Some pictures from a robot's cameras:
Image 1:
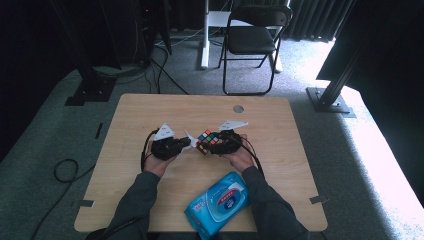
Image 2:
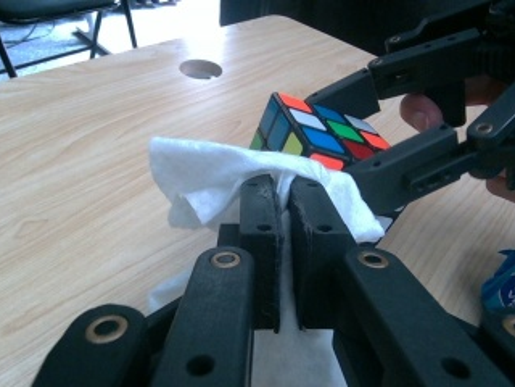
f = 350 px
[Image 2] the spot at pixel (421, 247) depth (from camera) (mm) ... 261
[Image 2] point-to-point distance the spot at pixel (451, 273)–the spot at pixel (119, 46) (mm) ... 1733
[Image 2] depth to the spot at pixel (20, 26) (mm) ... 1697
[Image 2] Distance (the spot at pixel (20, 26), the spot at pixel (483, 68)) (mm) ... 2152
